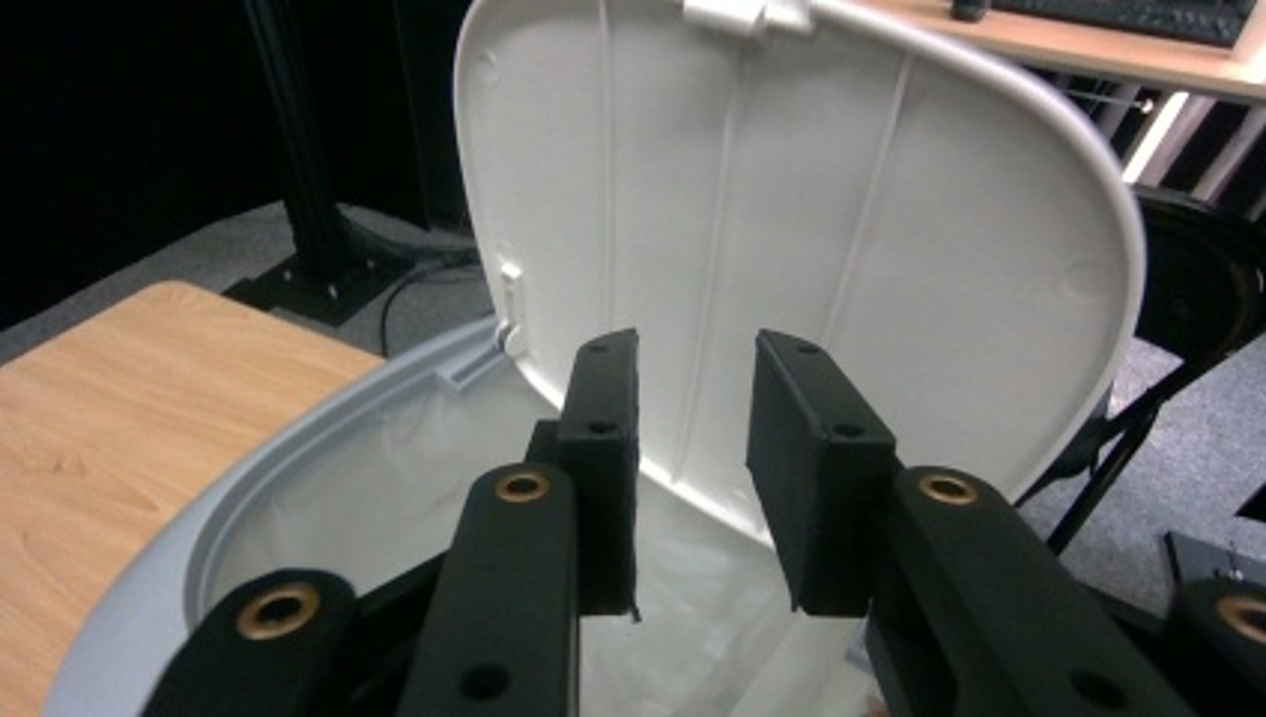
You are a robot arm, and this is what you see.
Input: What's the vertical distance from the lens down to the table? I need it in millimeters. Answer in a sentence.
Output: The camera is at 394mm.
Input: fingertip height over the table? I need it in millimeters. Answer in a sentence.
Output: I'd estimate 317mm.
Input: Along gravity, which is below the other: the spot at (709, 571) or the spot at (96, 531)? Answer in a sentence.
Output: It's the spot at (96, 531).
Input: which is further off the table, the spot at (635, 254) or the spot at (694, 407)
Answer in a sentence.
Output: It's the spot at (635, 254).
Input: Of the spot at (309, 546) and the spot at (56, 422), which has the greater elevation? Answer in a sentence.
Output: The spot at (309, 546) is higher.
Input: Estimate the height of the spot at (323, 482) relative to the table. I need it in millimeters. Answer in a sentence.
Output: It's 226mm up.
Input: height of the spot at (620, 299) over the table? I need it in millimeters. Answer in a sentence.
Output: It's 283mm up.
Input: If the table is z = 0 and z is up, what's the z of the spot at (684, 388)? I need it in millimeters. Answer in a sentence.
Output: Its height is 262mm.
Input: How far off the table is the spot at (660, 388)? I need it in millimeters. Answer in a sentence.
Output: It's 257mm up.
